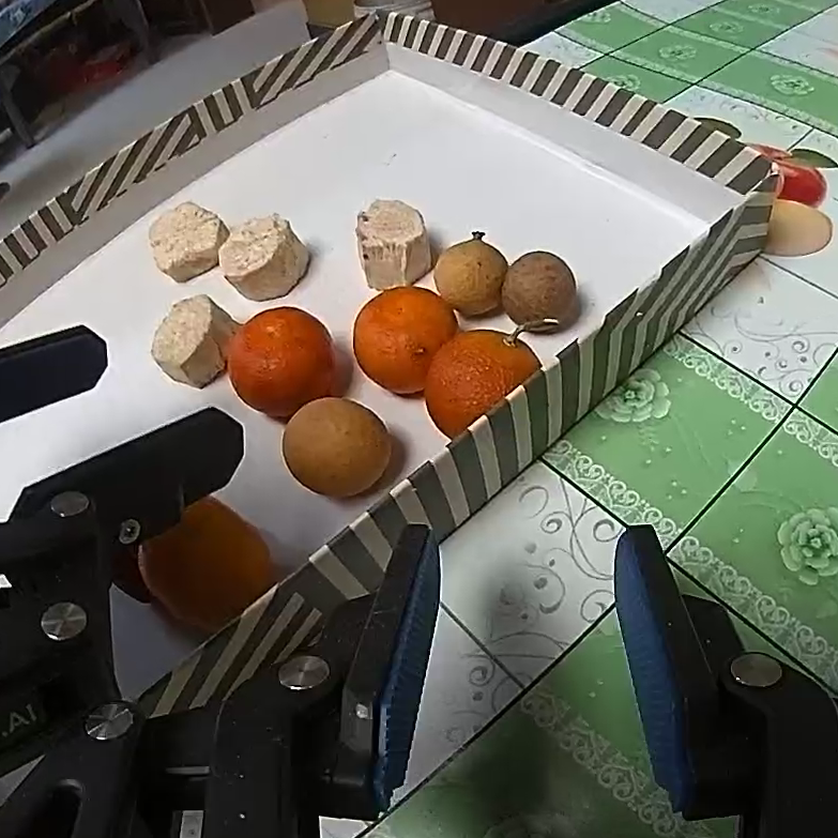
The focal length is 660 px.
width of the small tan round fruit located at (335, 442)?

28 millimeters

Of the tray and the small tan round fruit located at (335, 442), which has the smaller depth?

the small tan round fruit

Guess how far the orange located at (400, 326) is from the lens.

180 millimeters

